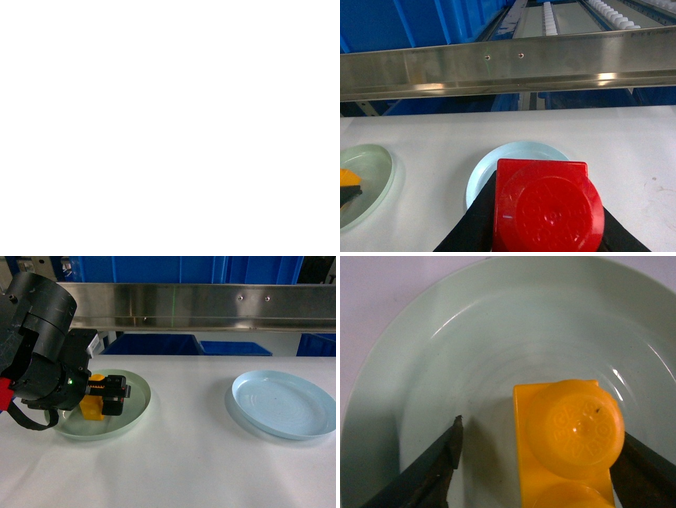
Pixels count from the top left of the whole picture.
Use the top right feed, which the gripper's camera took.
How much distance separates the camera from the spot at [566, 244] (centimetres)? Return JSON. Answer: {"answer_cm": 6}
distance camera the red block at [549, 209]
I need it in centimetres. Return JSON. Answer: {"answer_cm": 6}
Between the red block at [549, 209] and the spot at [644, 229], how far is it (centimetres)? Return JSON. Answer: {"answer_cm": 31}
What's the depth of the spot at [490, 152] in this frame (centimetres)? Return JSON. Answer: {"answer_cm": 40}
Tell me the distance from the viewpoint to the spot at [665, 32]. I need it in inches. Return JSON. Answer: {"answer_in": 12}
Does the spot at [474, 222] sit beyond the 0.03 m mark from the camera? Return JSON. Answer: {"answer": true}
